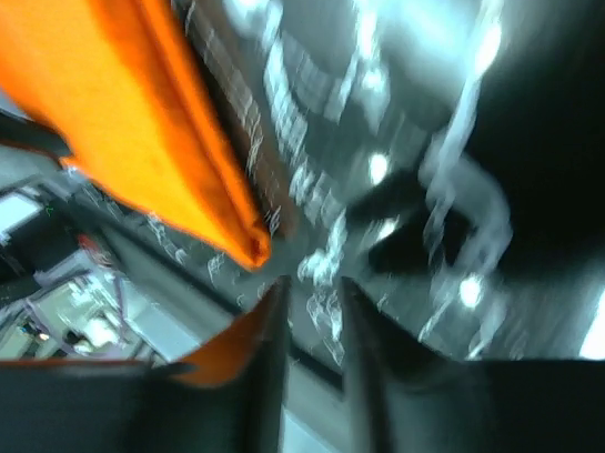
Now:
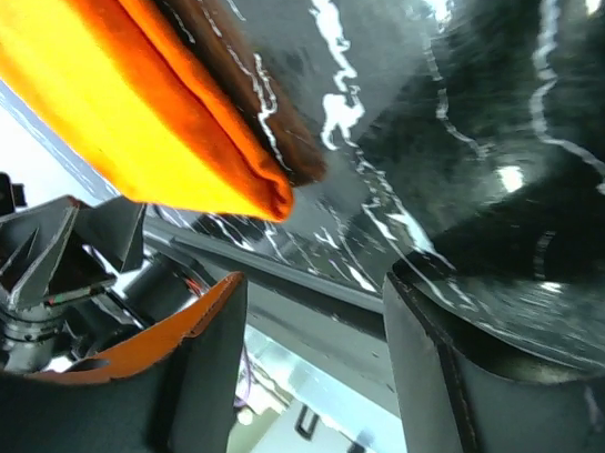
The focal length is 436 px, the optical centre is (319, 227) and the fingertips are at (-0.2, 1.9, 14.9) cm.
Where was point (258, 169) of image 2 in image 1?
[248, 229]
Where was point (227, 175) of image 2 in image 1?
[224, 229]
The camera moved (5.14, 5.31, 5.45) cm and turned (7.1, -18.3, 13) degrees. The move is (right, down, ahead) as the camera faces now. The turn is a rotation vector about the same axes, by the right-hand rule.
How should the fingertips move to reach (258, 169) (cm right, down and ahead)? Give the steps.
In image 1: (248, 229)
Lens distortion: small
Corrected for the turn = (248, 229) rotated by (-7.1, 18.3, -13) degrees = (396, 284)
Parallax in x = 396 - 258 = 138 px
Pixels from centre = 396 - 319 = 77 px
Depth = (focal length * move right - pixels from centre * move ahead) / parallax = (436 * 5.14 - 77 * 5.45) / 138 = (2241.04 - 419.65) / 138 = 1821.39 / 138 = 13.2 cm
Right of the camera = (x - centre x) * depth / focal length = (258 - 319) * 13.2 / 436 = -1.8 cm
Down from the camera = (y - centre y) * depth / focal length = (169 - 227) * 13.2 / 436 = -1.8 cm
Offset = (right, down, depth) - fingertips = (-1.8, -1.8, 13.2) - (-0.2, 1.9, 14.9) = (-1.6, -3.7, -1.7) cm
Would the fingertips close on that exact spot? no
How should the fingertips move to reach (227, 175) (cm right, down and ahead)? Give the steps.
In image 1: (224, 229)
Lens distortion: small
Corrected for the turn = (224, 229) rotated by (-7.1, 18.3, -13) degrees = (373, 288)
Parallax in x = 373 - 227 = 146 px
Pixels from centre = 373 - 319 = 54 px
Depth = (focal length * move right - pixels from centre * move ahead) / parallax = (436 * 5.14 - 54 * 5.45) / 146 = (2241.04 - 294.3) / 146 = 1946.74 / 146 = 13.3 cm
Right of the camera = (x - centre x) * depth / focal length = (227 - 319) * 13.3 / 436 = -2.8 cm
Down from the camera = (y - centre y) * depth / focal length = (175 - 227) * 13.3 / 436 = -1.6 cm
Offset = (right, down, depth) - fingertips = (-2.8, -1.6, 13.3) - (-0.2, 1.9, 14.9) = (-2.6, -3.5, -1.6) cm
Would the fingertips close on that exact spot? no
